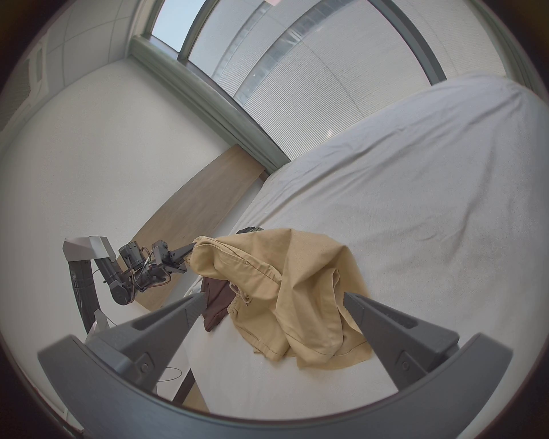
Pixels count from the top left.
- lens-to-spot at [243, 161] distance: 1354mm
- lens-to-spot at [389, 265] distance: 189mm
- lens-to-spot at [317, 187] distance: 549mm
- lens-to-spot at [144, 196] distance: 835mm
